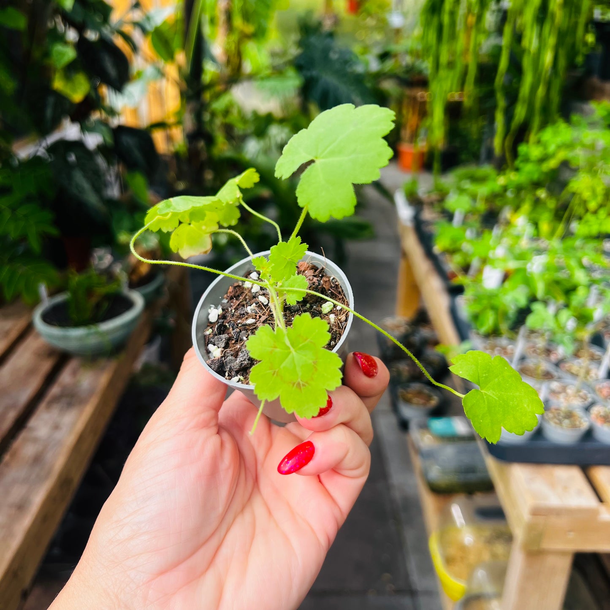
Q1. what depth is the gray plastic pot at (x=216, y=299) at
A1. 25.1cm

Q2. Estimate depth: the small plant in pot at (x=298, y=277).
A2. 21.8cm

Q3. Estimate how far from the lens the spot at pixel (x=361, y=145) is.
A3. 20.6cm

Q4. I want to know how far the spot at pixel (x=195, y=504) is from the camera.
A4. 25.3cm

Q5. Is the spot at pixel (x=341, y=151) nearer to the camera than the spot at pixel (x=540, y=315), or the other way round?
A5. The spot at pixel (x=341, y=151)

